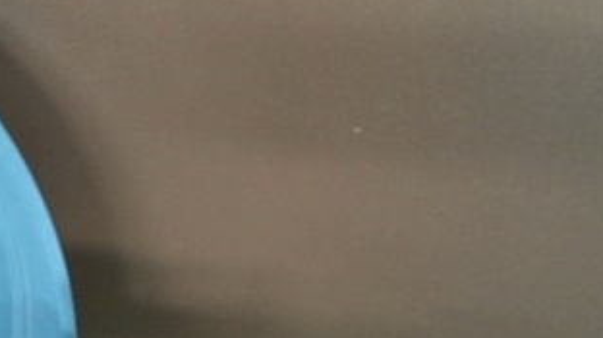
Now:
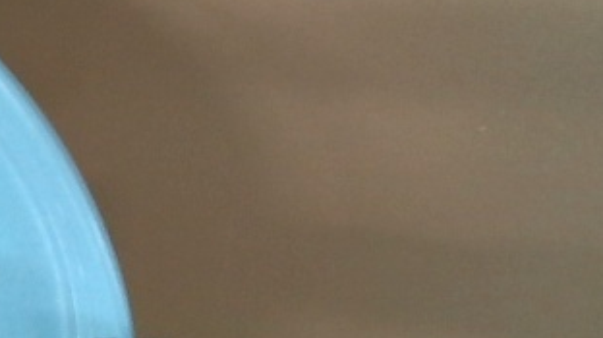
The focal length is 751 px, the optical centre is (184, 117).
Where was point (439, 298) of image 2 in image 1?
out of view
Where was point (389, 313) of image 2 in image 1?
out of view
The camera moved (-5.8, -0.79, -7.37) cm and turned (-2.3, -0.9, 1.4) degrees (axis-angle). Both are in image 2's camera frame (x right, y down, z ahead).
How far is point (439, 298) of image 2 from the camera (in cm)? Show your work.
Match in image 1: out of view, so can't triangulate
Depth ≈ 27.3 cm
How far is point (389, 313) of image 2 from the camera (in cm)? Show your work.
Match in image 1: out of view, so can't triangulate
Depth ≈ 27.6 cm
